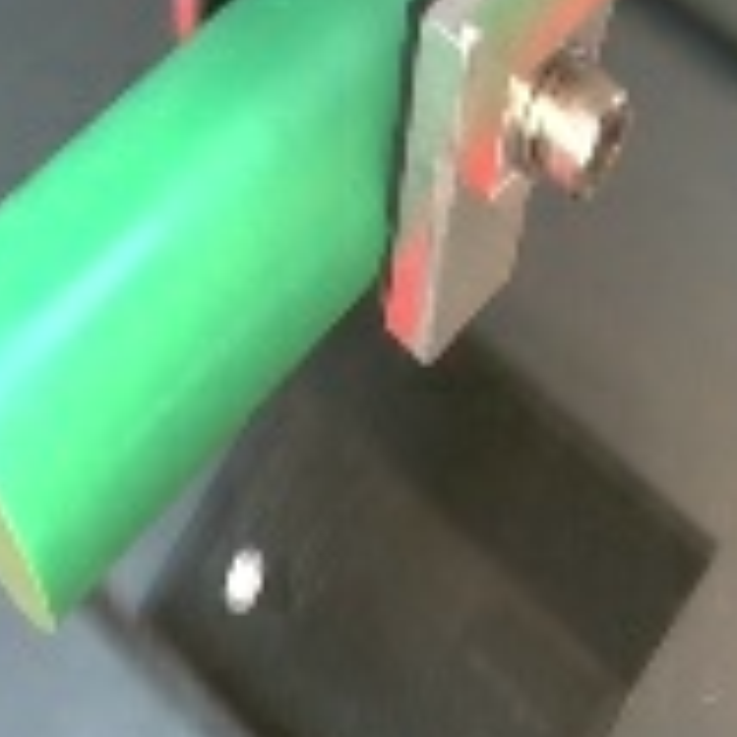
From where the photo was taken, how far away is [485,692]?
0.972 ft

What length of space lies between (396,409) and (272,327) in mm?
175

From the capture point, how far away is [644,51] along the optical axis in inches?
14.01

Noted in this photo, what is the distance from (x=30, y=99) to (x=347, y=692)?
0.588 ft

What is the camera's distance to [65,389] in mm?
114

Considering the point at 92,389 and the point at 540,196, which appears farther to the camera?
the point at 540,196

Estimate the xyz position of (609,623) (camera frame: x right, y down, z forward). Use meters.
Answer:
(0.064, 0.051, 0.294)

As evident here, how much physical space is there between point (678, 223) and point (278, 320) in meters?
0.235

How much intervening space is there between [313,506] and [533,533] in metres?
0.062

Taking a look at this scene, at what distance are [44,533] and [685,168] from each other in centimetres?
27.4

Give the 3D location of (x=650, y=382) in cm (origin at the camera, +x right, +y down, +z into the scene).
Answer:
(8.3, 0.3, 32.7)

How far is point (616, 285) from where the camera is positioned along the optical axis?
33.5 centimetres

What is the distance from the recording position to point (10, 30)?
14.06 inches

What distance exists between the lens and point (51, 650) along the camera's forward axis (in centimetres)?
30.4

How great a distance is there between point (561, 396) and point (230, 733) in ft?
0.434

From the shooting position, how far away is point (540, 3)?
0.122 metres

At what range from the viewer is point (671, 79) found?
353mm

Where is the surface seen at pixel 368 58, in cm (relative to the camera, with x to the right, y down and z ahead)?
(0.0, -2.9, 13.7)

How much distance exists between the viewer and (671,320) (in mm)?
332
